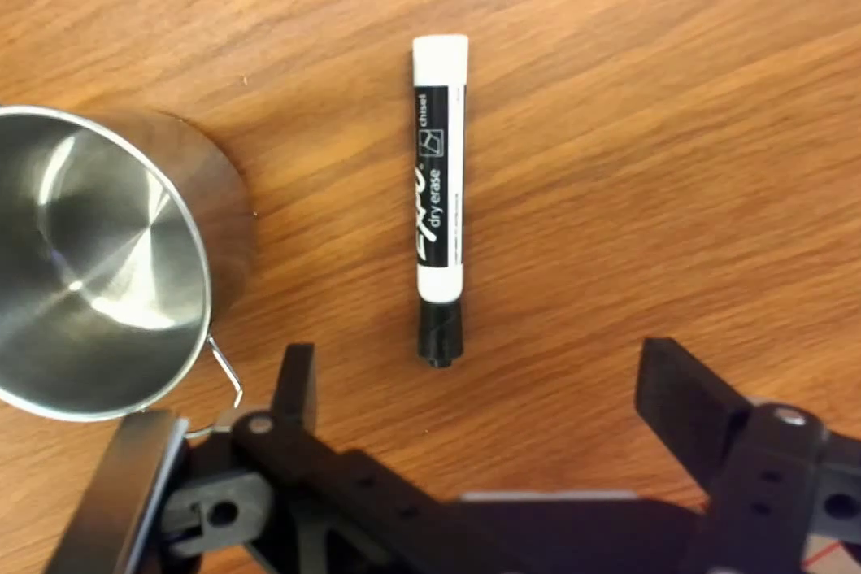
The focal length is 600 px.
What would you say the width of the black marker is? Measure in centimeters. Leave out the unit.
1.8
I'd like to know the distance between the black marker near (440, 180) and the small metal cup near (60, 268). Measure in centimeters. Leave out the unit.
16.0
Camera-to-reddish-brown table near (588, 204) range? Measure in centimeters. Leave out the unit.
23.3
Need the black marker's length. Measure in centimeters. Leave out the unit.
12.9
